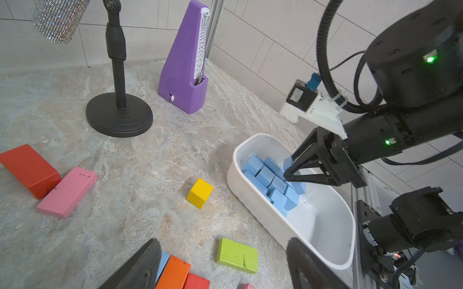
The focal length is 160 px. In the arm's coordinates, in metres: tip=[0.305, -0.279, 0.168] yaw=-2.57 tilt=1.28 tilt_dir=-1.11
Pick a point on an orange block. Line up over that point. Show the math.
Orange block: pixel (172, 279)
Going straight down, the gripper lands at: (183, 283)
Offset right in the image ≈ -0.013 m
Offset up in the image ≈ 0.002 m
Image right, in the arm's axes = (cos(yaw), sin(yaw)) = (cos(-2.57), sin(-2.57)) = (-0.841, -0.541)
Image up, in the arm's axes = (-sin(yaw), cos(yaw)) = (0.541, -0.841)
Move = offset right × image right + offset up × image up = -0.013 × (-0.841, -0.541) + 0.002 × (0.541, -0.841) = (0.012, 0.005) m
Target = tip + move = (0.305, -0.279) + (0.012, 0.005) = (0.317, -0.274) m
Distance to move = √(0.012² + 0.005²) = 0.013 m
Lined up before moving (within 0.02 m)? 0.013 < 0.02, so yes
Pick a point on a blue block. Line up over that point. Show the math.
Blue block: pixel (266, 176)
Going straight down, the gripper lands at: (183, 283)
Offset right in the image ≈ 0.130 m
Offset up in the image ≈ 0.164 m
Image right, in the arm's axes = (cos(yaw), sin(yaw)) = (cos(-2.57), sin(-2.57)) = (-0.841, -0.541)
Image up, in the arm's axes = (-sin(yaw), cos(yaw)) = (0.541, -0.841)
Move = offset right × image right + offset up × image up = 0.130 × (-0.841, -0.541) + 0.164 × (0.541, -0.841) = (-0.021, -0.208) m
Target = tip + move = (0.305, -0.279) + (-0.021, -0.208) = (0.284, -0.487) m
Distance to move = √((-0.021)² + (-0.208)²) = 0.209 m
Lined up before moving (within 0.02 m)? 0.209 ≥ 0.02, so no
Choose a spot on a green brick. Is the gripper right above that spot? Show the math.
Green brick: pixel (237, 255)
Going straight down, the gripper lands at: (183, 283)
Offset right in the image ≈ 0.070 m
Offset up in the image ≈ 0.033 m
Image right, in the arm's axes = (cos(yaw), sin(yaw)) = (cos(-2.57), sin(-2.57)) = (-0.841, -0.541)
Image up, in the arm's axes = (-sin(yaw), cos(yaw)) = (0.541, -0.841)
Move = offset right × image right + offset up × image up = 0.070 × (-0.841, -0.541) + 0.033 × (0.541, -0.841) = (-0.041, -0.066) m
Target = tip + move = (0.305, -0.279) + (-0.041, -0.066) = (0.264, -0.345) m
Distance to move = √((-0.041)² + (-0.066)²) = 0.078 m
Lined up (within 0.02 m)? 0.078 ≥ 0.02, so no
